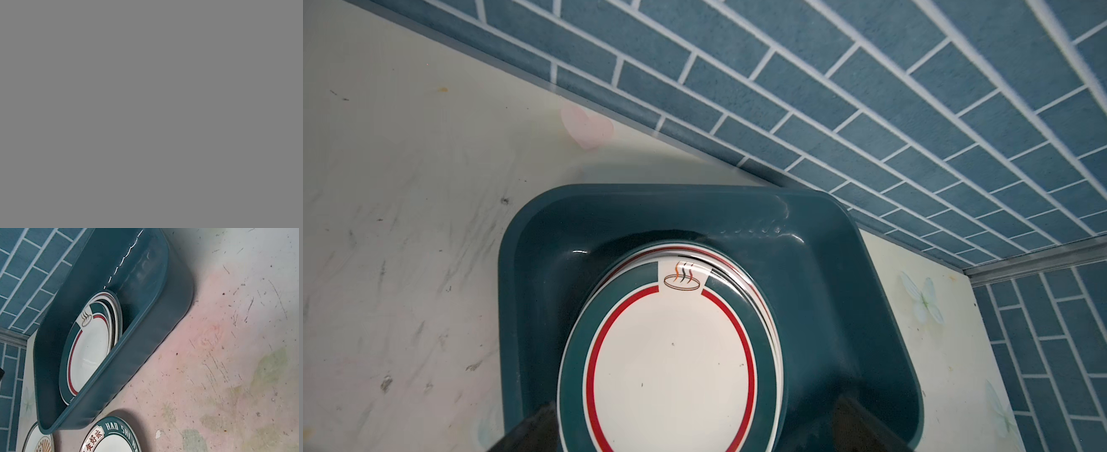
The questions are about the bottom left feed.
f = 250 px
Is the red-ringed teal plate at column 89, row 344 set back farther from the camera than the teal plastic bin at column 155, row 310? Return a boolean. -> True
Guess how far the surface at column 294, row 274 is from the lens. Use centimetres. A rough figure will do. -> Roughly 25 cm.
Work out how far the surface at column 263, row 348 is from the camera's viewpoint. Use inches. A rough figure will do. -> Roughly 10 in.
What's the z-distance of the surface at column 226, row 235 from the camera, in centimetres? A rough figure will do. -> Roughly 34 cm.
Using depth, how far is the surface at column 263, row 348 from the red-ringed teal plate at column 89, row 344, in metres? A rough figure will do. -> Roughly 0.34 m.
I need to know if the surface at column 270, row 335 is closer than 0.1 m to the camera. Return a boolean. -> False
